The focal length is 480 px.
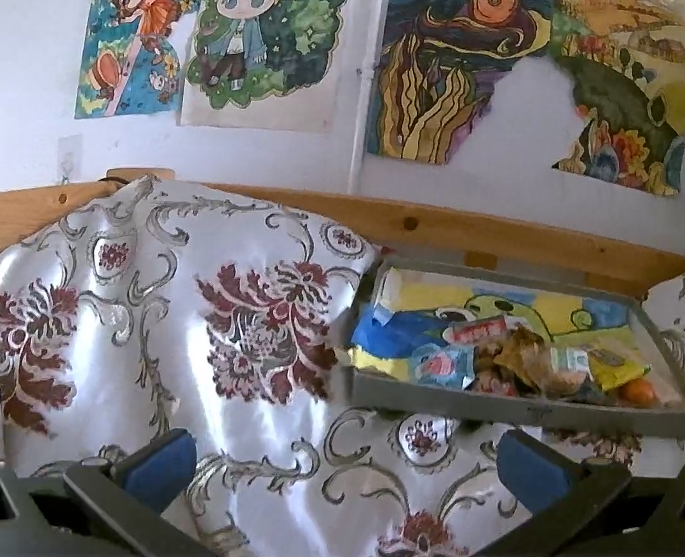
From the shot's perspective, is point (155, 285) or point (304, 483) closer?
point (304, 483)

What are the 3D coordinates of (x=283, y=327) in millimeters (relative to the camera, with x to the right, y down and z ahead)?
(-58, 47, 453)

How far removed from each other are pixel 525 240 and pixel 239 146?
18.33 inches

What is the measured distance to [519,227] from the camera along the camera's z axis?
2.064ft

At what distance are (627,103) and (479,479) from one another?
0.633 meters

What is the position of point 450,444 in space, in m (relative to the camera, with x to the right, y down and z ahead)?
(0.092, 0.140, 0.375)

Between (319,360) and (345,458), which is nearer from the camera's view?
(345,458)

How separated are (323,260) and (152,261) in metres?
0.196

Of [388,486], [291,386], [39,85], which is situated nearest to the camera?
[388,486]

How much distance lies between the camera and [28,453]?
0.777 ft

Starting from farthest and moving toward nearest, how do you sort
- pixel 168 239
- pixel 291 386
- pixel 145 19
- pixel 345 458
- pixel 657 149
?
pixel 145 19
pixel 657 149
pixel 168 239
pixel 291 386
pixel 345 458

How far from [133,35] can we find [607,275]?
894 millimetres

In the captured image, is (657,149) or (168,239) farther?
(657,149)

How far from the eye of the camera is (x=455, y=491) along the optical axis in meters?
0.326

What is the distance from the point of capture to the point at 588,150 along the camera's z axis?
0.651 m

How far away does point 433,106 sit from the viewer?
676 millimetres

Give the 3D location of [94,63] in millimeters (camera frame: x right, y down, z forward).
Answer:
(-467, -419, 741)

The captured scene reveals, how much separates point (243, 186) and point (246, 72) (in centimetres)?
20.2

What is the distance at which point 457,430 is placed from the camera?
40.2 centimetres

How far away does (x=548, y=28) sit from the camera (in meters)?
0.618

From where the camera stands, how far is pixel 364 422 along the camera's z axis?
1.364 feet

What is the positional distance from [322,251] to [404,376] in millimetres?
180

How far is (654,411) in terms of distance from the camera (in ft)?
1.158
